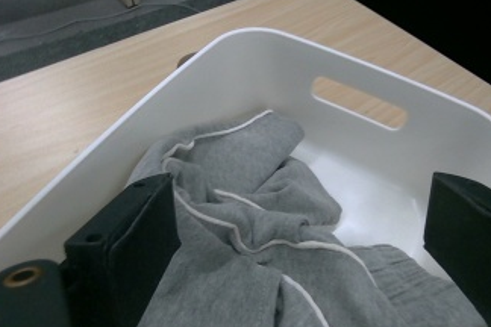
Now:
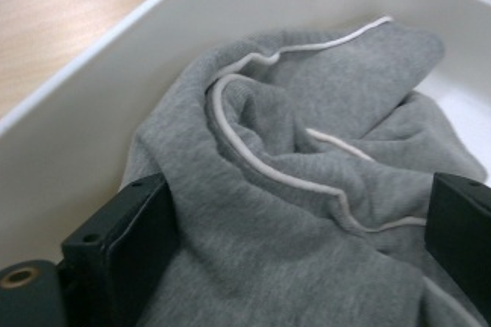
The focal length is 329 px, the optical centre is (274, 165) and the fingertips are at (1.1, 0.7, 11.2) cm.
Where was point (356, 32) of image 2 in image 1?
[249, 121]
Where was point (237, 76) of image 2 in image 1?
[171, 158]
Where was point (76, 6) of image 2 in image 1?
[43, 111]
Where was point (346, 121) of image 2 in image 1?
[242, 182]
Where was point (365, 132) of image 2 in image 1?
[256, 188]
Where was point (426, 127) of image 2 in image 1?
[291, 182]
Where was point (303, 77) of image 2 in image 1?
[214, 155]
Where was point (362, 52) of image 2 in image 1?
[253, 135]
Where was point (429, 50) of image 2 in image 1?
[293, 132]
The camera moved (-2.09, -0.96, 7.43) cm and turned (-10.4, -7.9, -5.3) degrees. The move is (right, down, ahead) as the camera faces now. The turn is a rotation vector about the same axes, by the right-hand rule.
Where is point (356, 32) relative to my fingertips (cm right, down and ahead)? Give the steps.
Same point in image 1: (249, 121)
Lens distortion: small
Corrected for the turn = (249, 121) rotated by (10.4, 7.9, 5.3) degrees = (302, 58)
Shift in x = 302 - 356 = -54 px
Pixels from centre = 302 - 274 = 28 px
Depth = (focal length * move right - pixels from centre * move ahead) / shift = (329 * (-2.09) - 28 * 7.43) / (-54) = (-687.61 - 208.04) / (-54) = -895.65 / (-54) = 16.6 cm
Right of the camera = (x - centre x) * depth / focal length = (356 - 274) * 16.6 / 329 = 4.1 cm
Down from the camera = (y - centre y) * depth / focal length = (32 - 165) * 16.6 / 329 = -6.7 cm
Offset = (right, down, depth) - fingertips = (4.1, -6.7, 16.6) - (1.1, 0.7, 11.2) = (3.0, -7.4, 5.4) cm
Would closing now pinch that exact spot? no
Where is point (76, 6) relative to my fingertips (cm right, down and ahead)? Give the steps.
Same point in image 1: (43, 111)
Lens distortion: small
Corrected for the turn = (43, 111) rotated by (10.4, 7.9, 5.3) degrees = (104, 35)
Shift in y = 35 - 6 = 29 px
Pixels from centre = 35 - 165 = -130 px
Depth = (focal length * move down - pixels from centre * move ahead) / shift = (329 * (-0.96) - (-130) * 7.43) / 29 = (-315.84 - (-965.9)) / 29 = 650.06 / 29 = 22.4 cm
Right of the camera ≈ -13.6 cm
Down from the camera ≈ -11.0 cm
Offset = (right, down, depth) - fingertips = (-13.6, -11.0, 22.4) - (1.1, 0.7, 11.2) = (-14.7, -11.7, 11.2) cm
Would closing now pinch that exact spot? no
